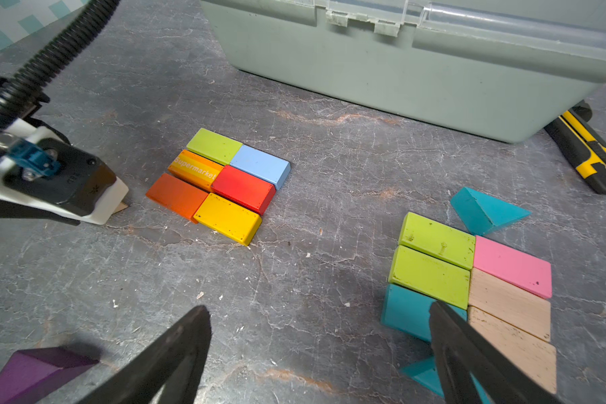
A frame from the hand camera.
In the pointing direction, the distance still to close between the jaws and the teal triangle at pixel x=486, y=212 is 11.0 centimetres.
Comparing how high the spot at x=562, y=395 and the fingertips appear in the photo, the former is lower.
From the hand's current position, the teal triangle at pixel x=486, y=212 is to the right.
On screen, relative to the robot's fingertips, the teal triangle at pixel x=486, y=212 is higher.
